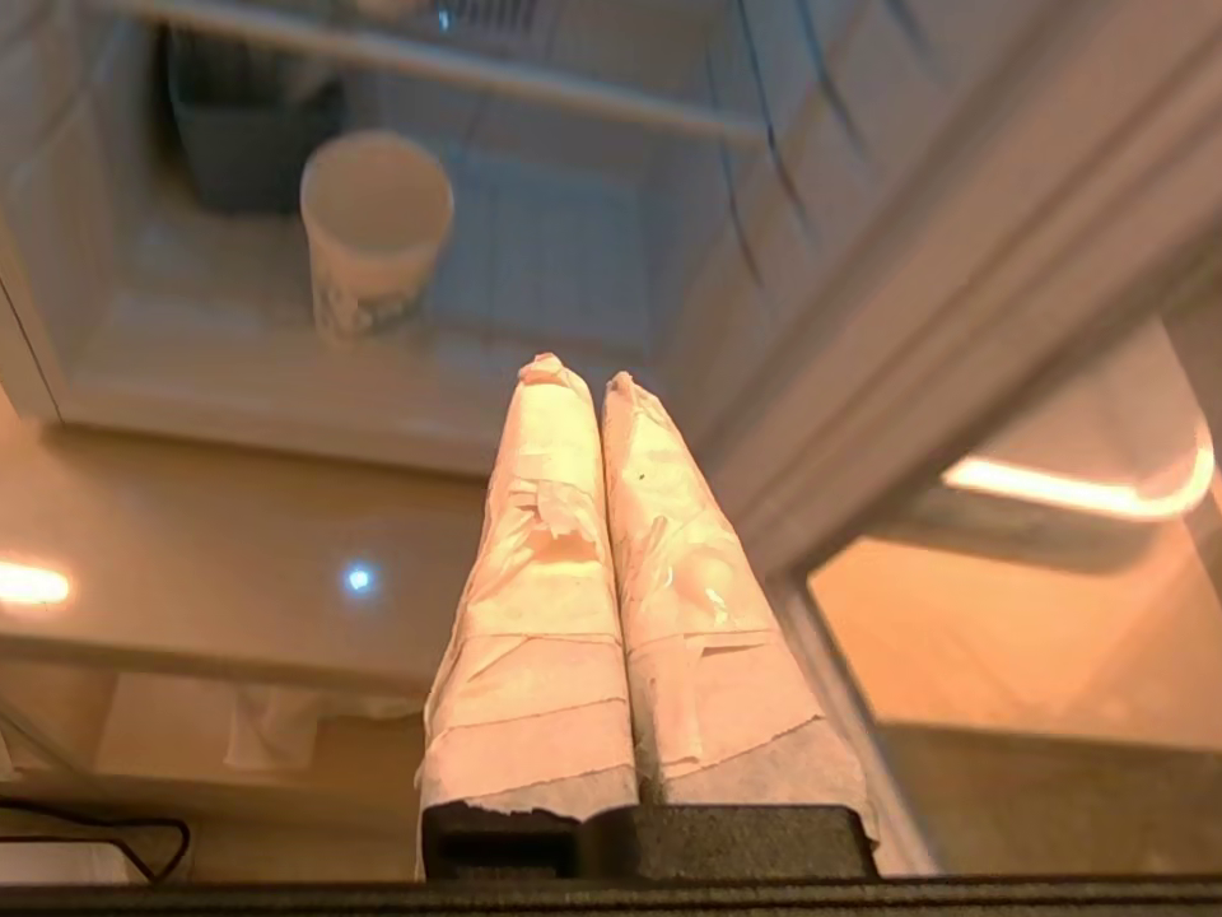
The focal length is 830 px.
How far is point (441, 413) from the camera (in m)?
0.444
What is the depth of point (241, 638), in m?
0.414
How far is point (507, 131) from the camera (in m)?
0.523
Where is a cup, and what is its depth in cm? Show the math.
Position in the image: (373, 228)
Opposite edges: (368, 130), (390, 320)
Span in the image = sqrt((390 - 368)**2 + (320 - 130)**2) = 191 px
True span ~ 8.7 cm
Distance from the camera = focal length * true span / span in the image = 830 * 8.7 / 191 = 37.8 cm
